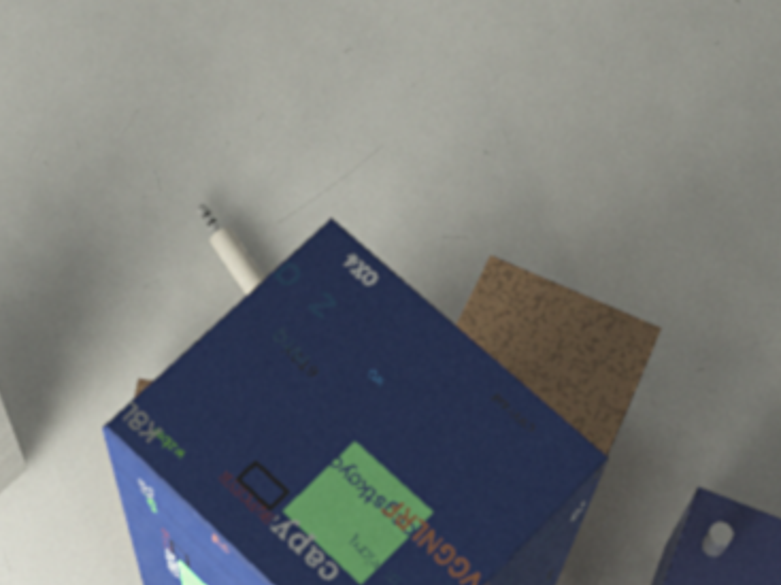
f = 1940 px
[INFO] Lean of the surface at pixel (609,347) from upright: 90 deg
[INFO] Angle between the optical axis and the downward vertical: 25 deg
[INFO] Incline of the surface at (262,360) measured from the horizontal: 0 deg
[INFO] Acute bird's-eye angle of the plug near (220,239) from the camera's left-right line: 57 deg
